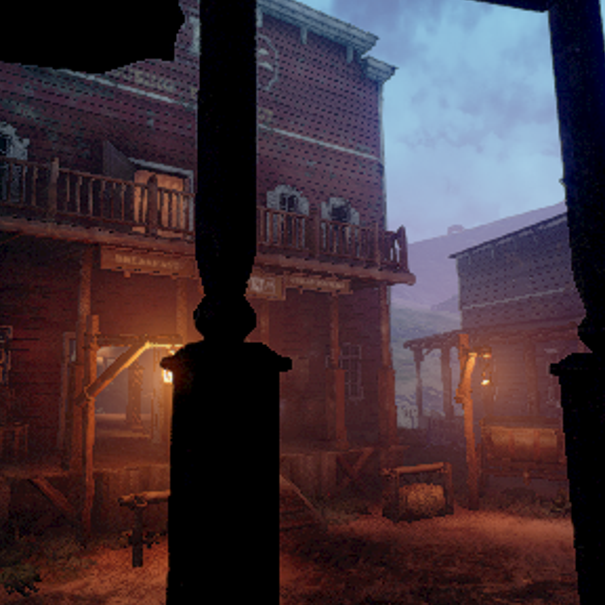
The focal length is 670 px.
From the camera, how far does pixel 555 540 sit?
39.1ft

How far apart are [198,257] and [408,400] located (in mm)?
42018

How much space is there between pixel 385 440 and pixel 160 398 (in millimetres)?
5133

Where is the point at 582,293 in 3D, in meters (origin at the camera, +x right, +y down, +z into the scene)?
(1.14, -0.06, 2.98)

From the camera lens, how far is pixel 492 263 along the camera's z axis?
25082 mm

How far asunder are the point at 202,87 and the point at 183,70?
14853 millimetres

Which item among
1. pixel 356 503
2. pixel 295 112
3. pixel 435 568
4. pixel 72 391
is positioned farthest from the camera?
pixel 295 112

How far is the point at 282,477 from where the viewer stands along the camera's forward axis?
12.5 metres

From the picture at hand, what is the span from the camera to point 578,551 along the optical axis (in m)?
2.94

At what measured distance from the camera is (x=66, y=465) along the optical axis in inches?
421

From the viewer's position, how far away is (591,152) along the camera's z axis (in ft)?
9.71

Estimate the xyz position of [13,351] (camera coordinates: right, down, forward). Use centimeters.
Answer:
(-571, 97, 1280)

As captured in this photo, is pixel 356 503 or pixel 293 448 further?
pixel 293 448

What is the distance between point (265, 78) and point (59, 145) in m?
6.62

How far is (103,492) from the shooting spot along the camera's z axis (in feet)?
35.7

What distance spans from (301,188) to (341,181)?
1.66m

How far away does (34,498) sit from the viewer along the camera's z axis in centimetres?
1036

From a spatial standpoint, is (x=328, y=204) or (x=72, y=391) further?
(x=328, y=204)

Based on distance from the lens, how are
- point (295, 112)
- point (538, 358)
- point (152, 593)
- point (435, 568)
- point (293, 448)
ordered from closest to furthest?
point (152, 593), point (435, 568), point (293, 448), point (295, 112), point (538, 358)

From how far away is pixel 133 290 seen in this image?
48.3 ft

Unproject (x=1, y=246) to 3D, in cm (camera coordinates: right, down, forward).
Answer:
(-575, -105, 1214)

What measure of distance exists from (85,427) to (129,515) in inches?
79.2

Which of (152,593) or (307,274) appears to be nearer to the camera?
(152,593)
